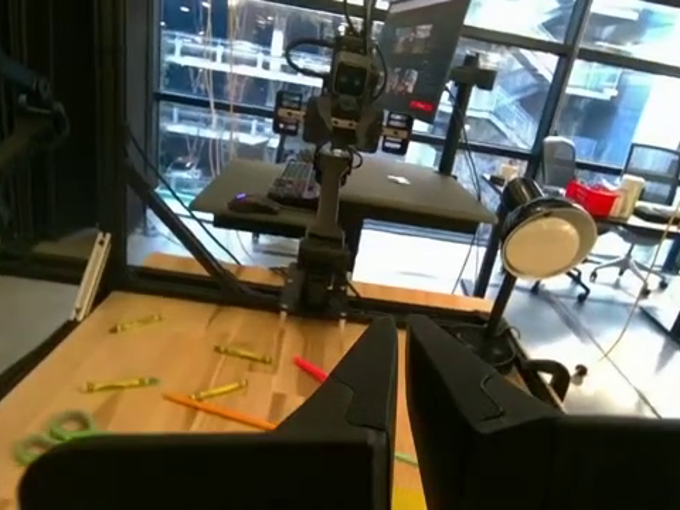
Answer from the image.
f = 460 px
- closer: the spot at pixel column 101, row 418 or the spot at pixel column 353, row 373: spot at pixel column 353, row 373
